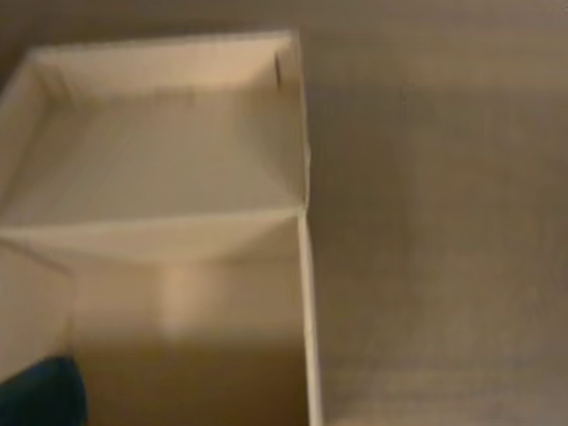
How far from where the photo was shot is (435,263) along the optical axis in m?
0.391

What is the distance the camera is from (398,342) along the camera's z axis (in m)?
0.376

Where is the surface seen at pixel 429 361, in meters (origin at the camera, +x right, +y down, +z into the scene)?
(0.108, 0.109, 0.369)

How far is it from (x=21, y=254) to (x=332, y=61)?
11.51 inches

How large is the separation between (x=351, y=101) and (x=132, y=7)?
0.776 feet

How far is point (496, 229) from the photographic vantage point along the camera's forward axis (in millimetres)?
393

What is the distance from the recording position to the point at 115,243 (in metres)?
0.350

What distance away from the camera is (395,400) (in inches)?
14.31

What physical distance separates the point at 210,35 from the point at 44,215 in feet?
0.782

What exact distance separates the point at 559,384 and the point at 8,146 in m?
0.421

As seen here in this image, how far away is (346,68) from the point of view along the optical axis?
455mm

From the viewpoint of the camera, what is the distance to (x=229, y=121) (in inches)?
14.87

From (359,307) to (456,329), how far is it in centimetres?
7.5

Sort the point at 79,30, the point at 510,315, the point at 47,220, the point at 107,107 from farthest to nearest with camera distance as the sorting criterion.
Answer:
the point at 79,30 → the point at 107,107 → the point at 510,315 → the point at 47,220

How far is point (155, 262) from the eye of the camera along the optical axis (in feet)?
1.331

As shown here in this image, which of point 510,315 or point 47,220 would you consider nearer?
point 47,220

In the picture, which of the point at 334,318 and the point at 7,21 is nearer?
the point at 334,318

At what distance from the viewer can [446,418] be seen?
1.166ft

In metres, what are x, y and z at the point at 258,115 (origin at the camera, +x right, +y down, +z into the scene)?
(-0.017, -0.072, 0.378)

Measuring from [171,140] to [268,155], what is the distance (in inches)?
2.93

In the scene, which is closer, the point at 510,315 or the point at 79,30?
the point at 510,315

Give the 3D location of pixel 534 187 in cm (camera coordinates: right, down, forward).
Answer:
(20.7, -2.1, 40.0)

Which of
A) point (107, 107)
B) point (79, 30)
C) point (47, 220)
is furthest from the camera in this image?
point (79, 30)
